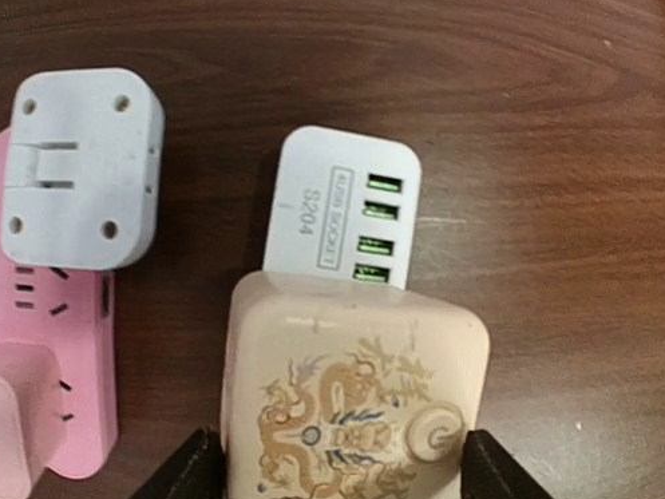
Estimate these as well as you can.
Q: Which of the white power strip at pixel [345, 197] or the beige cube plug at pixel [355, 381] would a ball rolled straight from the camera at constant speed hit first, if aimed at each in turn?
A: the beige cube plug
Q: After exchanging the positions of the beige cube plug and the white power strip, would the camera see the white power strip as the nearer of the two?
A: yes
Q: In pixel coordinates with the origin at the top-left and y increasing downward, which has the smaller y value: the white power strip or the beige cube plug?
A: the white power strip
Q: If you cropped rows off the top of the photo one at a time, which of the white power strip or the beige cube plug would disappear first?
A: the white power strip
